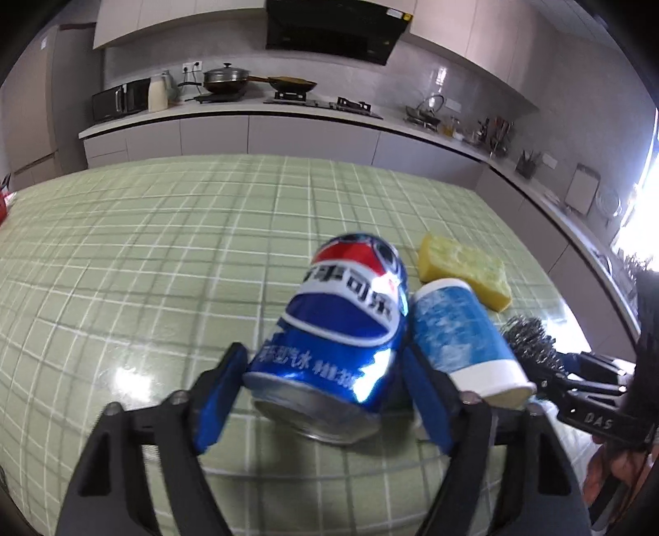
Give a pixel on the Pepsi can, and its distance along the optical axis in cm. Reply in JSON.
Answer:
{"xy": [337, 346], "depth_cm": 8.8}

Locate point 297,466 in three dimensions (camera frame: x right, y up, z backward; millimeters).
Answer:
(-12, -94, -103)

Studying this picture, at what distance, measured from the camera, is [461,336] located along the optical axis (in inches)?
4.22

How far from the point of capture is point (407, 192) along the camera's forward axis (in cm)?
35.3

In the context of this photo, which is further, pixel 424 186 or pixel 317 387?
pixel 424 186

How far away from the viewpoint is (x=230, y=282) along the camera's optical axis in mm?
179

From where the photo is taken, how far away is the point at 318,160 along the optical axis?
0.382m

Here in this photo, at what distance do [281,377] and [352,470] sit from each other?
0.253 ft

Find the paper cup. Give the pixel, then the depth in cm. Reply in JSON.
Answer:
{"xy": [461, 334], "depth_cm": 10.8}

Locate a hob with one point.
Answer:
(325,103)

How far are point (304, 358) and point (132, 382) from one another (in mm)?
117

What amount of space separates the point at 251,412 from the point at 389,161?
1596 millimetres

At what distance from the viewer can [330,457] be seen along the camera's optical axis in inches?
4.27

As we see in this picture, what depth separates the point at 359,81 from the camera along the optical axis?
1406 mm

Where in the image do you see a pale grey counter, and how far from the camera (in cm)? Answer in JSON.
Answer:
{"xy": [255, 114], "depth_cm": 112.9}

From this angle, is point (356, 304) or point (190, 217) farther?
point (190, 217)

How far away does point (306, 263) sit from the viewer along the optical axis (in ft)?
0.675

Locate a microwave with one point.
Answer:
(120, 98)

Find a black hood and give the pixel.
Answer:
(333, 31)

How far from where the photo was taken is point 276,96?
123.3cm

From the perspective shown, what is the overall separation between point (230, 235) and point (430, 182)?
1.235ft

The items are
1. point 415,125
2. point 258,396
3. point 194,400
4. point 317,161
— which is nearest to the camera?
point 194,400

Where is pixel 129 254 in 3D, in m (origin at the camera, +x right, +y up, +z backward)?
(-0.174, 0.025, -0.179)
